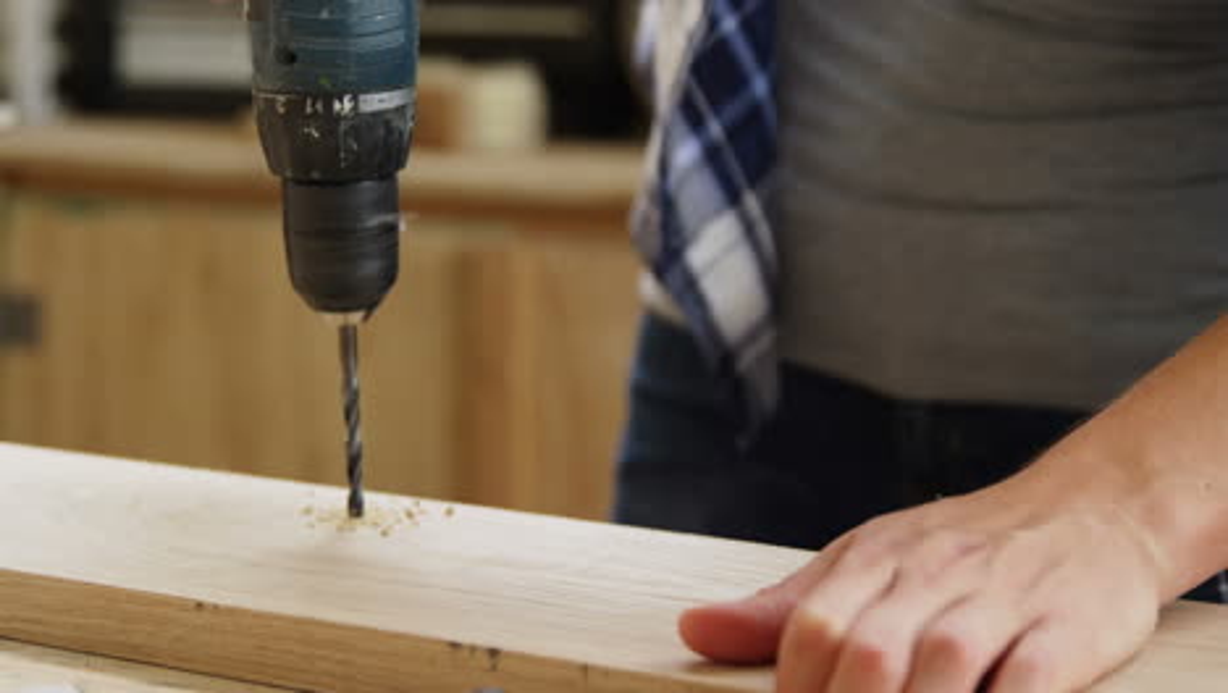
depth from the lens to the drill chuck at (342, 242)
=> The camera is 40.2 in from the drill chuck at (342, 242).
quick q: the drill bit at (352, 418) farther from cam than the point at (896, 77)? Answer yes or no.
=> no
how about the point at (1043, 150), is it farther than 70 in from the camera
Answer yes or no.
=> no
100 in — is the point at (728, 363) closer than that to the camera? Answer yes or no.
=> yes
